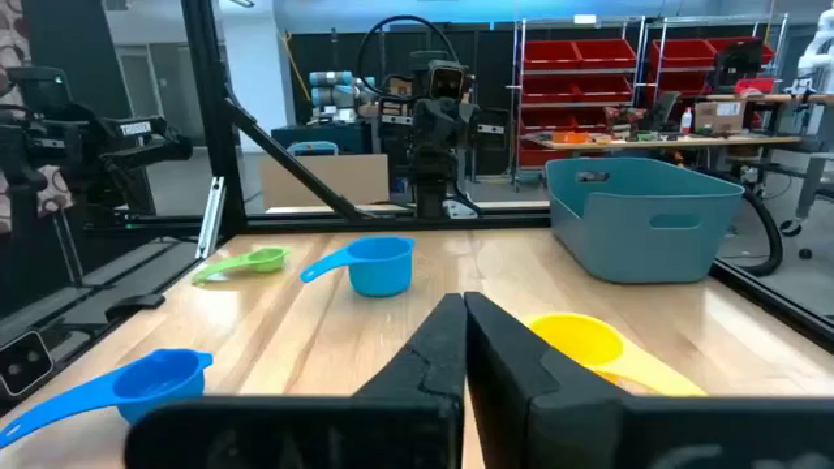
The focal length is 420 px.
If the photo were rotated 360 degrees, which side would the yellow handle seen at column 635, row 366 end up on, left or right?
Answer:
Right.
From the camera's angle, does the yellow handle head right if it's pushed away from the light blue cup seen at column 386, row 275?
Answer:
Yes.
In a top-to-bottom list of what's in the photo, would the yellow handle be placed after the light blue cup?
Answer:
Yes.
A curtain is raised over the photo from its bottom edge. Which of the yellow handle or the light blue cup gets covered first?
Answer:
The yellow handle.
